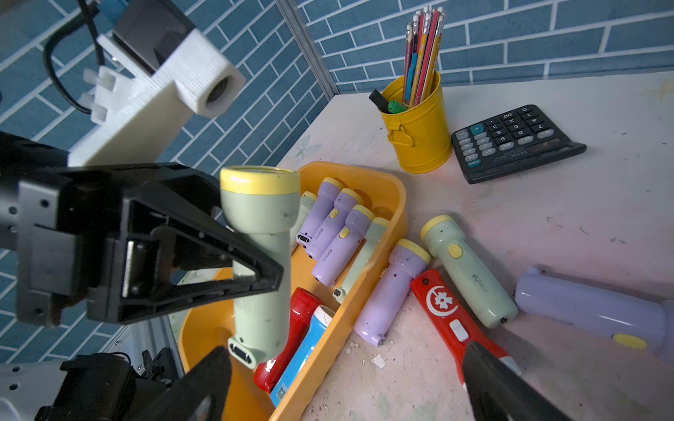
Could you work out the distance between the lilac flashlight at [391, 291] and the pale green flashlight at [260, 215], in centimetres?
Around 20.5 centimetres.

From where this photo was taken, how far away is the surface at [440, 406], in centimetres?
Around 23.4 centimetres.

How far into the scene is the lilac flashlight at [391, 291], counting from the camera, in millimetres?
Around 281 millimetres.

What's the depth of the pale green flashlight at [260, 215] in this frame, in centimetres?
Around 12.5 centimetres.

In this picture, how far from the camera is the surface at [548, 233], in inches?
Around 10.7 inches.

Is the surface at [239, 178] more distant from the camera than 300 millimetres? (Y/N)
N.

